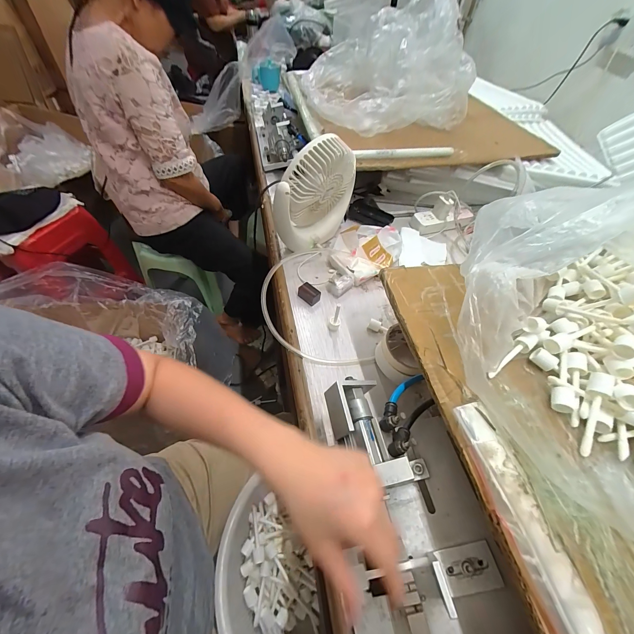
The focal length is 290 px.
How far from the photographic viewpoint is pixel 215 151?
1346mm

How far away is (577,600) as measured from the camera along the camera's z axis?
0.20 m

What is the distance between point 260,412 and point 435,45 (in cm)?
93.3

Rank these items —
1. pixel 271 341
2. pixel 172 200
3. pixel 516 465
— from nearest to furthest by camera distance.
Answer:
pixel 516 465
pixel 172 200
pixel 271 341

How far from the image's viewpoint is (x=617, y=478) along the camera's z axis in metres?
0.26

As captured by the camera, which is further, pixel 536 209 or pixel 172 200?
pixel 172 200

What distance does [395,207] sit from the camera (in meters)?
0.76

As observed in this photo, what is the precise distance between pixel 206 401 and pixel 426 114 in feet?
2.70

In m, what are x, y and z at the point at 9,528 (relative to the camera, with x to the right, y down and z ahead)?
(-0.160, 0.110, 0.150)

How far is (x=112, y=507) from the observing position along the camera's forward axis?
0.20 m

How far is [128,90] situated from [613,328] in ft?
3.19

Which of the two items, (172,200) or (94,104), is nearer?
(94,104)

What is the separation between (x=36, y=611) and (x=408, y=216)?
2.725 feet

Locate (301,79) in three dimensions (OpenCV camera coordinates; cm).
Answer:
(-5.0, -75.9, 91.2)

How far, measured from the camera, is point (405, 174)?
78.0 centimetres

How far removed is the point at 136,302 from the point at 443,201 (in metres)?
0.85

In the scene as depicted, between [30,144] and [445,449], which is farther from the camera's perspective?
[30,144]

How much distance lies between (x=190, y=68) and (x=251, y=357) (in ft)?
6.34

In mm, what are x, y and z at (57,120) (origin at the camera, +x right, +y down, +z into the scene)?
(-1441, -1089, 1584)

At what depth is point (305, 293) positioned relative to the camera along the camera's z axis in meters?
0.54

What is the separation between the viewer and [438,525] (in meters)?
0.31

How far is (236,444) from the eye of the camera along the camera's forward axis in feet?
0.85

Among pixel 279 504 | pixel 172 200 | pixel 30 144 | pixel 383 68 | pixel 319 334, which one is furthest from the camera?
pixel 30 144
